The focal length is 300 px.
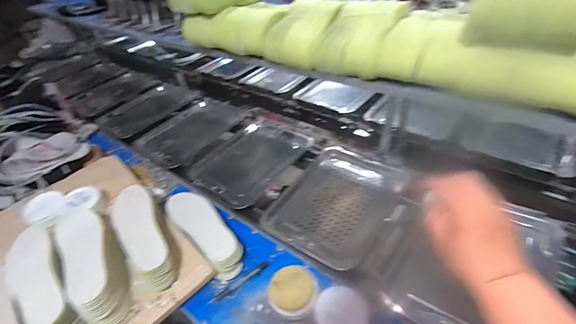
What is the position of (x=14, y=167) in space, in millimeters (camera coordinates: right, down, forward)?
(-833, 18, 912)

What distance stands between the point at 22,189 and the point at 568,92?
1.28 meters

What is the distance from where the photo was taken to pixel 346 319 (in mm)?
593

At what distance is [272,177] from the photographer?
861mm

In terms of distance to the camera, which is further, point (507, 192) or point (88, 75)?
point (88, 75)

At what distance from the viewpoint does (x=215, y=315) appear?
2.118ft

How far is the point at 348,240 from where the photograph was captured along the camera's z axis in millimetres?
700

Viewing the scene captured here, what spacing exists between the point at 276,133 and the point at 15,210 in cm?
81.1

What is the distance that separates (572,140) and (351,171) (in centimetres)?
61.9

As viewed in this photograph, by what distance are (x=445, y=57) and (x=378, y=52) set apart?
10.1 centimetres

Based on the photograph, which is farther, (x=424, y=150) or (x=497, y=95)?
(x=424, y=150)

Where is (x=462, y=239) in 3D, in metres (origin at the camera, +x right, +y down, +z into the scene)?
(0.184, 0.082, 0.316)

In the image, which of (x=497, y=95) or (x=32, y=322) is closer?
(x=497, y=95)

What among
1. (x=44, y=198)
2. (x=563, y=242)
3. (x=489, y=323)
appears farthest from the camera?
(x=44, y=198)

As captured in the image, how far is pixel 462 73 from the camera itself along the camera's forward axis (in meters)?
0.45

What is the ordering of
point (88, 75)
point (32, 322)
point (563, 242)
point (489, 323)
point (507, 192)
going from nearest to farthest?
point (489, 323)
point (32, 322)
point (563, 242)
point (507, 192)
point (88, 75)

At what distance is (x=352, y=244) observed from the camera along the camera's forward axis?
0.69 metres

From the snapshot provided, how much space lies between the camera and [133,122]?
4.398 ft

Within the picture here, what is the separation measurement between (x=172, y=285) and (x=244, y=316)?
0.564 feet

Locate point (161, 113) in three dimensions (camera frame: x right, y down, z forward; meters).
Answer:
(-0.580, -0.221, 1.377)

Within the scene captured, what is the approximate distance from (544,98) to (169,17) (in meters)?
1.03

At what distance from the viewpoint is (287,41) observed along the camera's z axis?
600 mm

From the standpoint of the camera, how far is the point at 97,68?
1739mm
